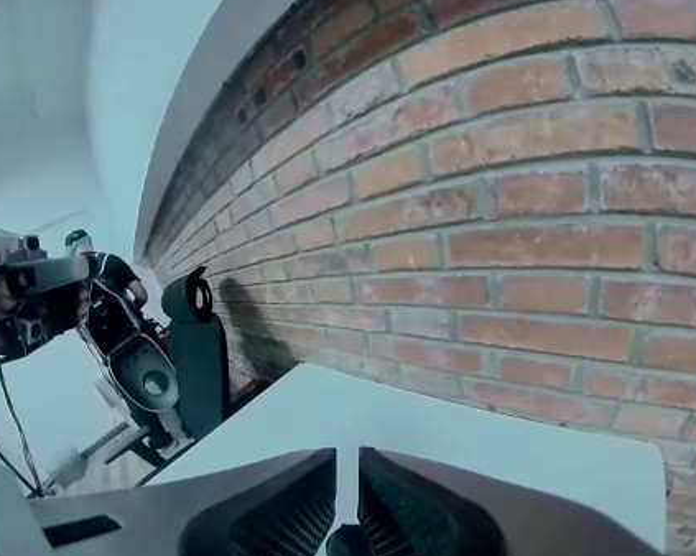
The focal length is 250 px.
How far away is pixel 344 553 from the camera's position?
6.40 inches

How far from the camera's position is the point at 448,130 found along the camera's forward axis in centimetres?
27.4

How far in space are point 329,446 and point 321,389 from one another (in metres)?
0.182

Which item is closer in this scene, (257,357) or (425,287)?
(425,287)

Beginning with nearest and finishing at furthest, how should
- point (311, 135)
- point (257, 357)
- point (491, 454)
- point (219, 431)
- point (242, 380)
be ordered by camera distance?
point (491, 454) → point (311, 135) → point (219, 431) → point (257, 357) → point (242, 380)

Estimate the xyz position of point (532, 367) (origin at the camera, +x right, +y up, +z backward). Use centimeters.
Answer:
(26.3, -11.6, -28.9)

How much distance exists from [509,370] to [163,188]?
3.839ft

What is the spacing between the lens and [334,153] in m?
0.386

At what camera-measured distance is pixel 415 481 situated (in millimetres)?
65

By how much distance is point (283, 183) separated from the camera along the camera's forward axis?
48.3 cm

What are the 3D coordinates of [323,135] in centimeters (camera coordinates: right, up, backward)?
(-3.9, 23.0, -38.6)

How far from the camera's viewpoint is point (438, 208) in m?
0.316

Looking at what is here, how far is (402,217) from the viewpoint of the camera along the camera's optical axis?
0.354m

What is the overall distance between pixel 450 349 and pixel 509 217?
218 mm

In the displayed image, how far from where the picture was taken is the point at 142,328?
3.964 feet

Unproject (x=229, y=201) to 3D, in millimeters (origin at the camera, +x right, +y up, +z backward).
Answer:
(-316, 215, -642)

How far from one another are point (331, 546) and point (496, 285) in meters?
0.376

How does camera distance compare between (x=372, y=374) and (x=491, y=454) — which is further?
(x=372, y=374)

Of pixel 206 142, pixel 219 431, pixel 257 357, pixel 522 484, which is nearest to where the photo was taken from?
pixel 522 484

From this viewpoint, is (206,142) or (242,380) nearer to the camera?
(206,142)

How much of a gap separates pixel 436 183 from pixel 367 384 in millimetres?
426

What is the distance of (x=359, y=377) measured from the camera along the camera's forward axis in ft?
1.822

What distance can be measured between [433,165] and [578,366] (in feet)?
1.055
